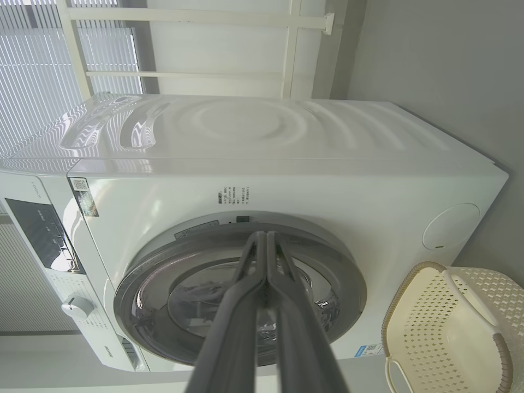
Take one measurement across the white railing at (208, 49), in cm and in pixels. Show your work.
True span ≈ 90.5 cm
Edges: (68, 49), (296, 49)
Span in the image = 296 − 68 = 228 px
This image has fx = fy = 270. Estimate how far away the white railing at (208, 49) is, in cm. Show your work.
Distance = focal length × true span ÷ span in the image = 270 × 90.5 ÷ 228 = 107.2 cm
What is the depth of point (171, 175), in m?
0.379
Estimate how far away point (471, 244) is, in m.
0.528
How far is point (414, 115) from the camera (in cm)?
68.0
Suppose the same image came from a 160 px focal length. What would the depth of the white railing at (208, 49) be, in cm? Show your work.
Distance = focal length × true span ÷ span in the image = 160 × 90.5 ÷ 228 = 63.5 cm
